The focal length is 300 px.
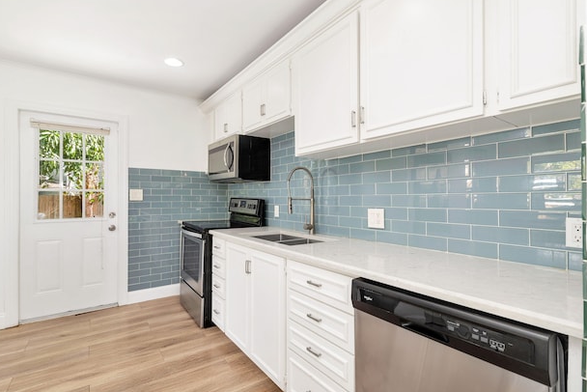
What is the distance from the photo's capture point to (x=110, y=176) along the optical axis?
126 inches

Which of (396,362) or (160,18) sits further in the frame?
(160,18)

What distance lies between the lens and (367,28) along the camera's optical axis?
1547 millimetres

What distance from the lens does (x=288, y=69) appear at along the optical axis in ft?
7.21

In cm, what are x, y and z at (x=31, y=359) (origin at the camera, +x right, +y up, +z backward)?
(-190, -119, -216)

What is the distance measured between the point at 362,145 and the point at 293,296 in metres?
0.94

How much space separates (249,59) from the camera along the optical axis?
106 inches

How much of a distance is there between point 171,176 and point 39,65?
5.05 ft

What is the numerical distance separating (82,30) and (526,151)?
2.89 metres

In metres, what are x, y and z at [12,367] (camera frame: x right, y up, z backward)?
(-1.95, -1.19, -2.07)

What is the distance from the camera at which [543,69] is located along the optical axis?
0.97m

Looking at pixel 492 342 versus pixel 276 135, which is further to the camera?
pixel 276 135

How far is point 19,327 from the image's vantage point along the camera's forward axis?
2698mm

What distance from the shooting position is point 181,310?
10.2 ft

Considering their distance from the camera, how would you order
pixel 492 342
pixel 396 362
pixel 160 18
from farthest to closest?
pixel 160 18
pixel 396 362
pixel 492 342

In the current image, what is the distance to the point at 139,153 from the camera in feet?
10.9

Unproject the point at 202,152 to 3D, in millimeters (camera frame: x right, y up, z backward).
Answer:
(-1142, 548, -3739)

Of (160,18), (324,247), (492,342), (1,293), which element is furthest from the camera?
(1,293)

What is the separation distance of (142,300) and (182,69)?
8.22 feet

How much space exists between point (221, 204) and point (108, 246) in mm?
1323

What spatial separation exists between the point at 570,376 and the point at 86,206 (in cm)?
368

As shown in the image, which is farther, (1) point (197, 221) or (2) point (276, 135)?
(1) point (197, 221)

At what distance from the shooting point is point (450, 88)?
1202 millimetres
